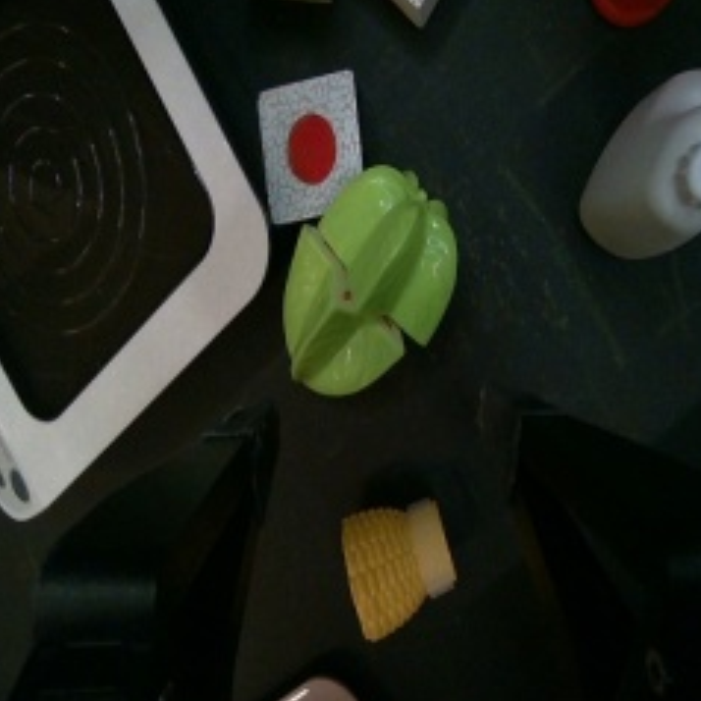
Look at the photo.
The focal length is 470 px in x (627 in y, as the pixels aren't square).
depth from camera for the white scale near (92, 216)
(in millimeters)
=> 185 millimeters
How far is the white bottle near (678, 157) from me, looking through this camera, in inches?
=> 4.5 inches
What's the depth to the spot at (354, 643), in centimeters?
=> 21.8 centimeters
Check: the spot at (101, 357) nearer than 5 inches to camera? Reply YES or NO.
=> NO
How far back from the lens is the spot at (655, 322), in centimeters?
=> 17.4 centimeters
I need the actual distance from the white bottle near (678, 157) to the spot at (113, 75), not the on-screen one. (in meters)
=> 0.186 meters
